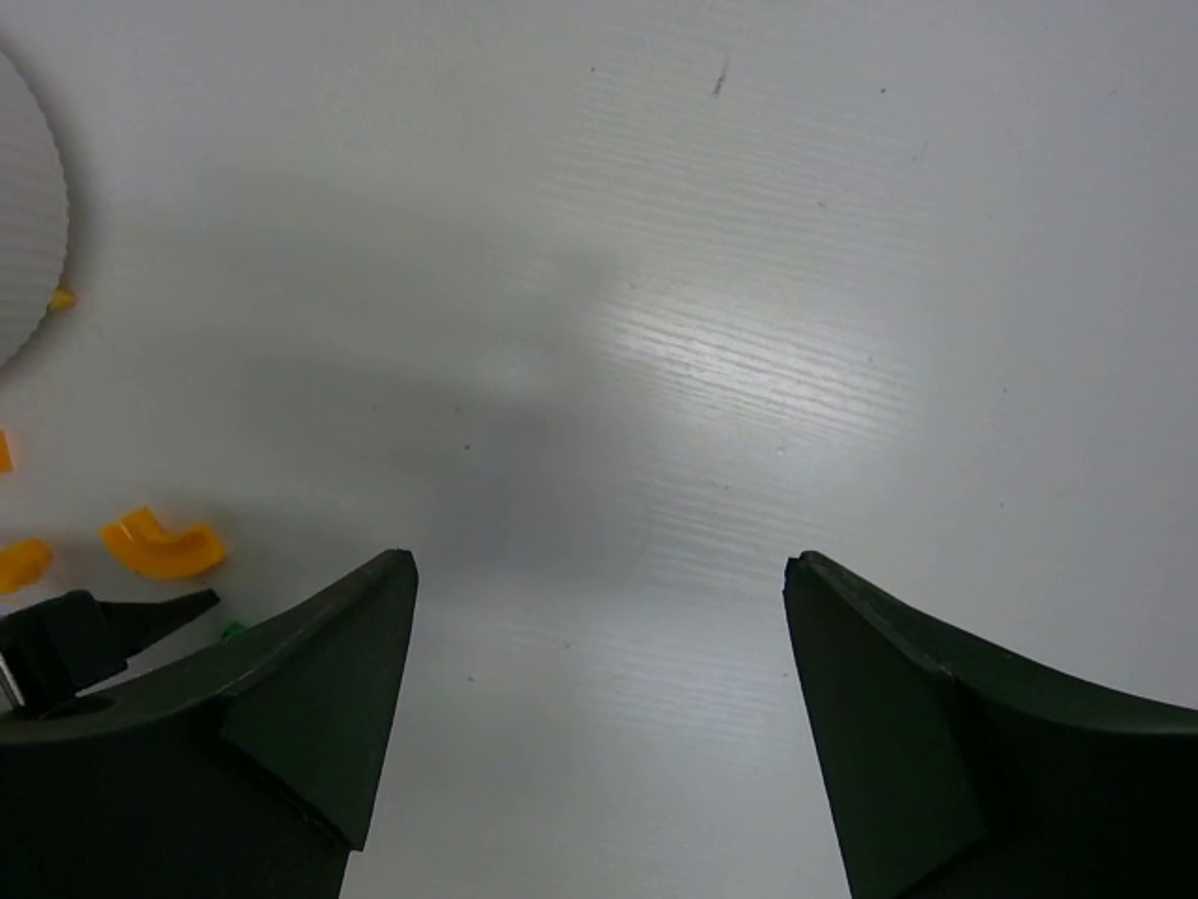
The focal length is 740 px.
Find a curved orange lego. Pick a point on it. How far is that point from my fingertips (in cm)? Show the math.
Where the fingertips would meet: pixel (598, 565), depth ≈ 14.9 cm
Curved orange lego: pixel (143, 547), depth ≈ 27.5 cm
Ahead = object depth - fingertip depth = 27.5 - 14.9 = 12.6 cm
Right of the fingertips ≈ -17.4 cm
Down from the fingertips ≈ 1.2 cm
Total distance = sqrt(ahead^2 + right^2 + down^2) = sqrt(12.6^2 + (-17.4)^2 + 1.2^2) = 21.5 cm
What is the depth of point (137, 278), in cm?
26.3
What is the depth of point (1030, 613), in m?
0.304
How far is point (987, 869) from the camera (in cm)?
7.3
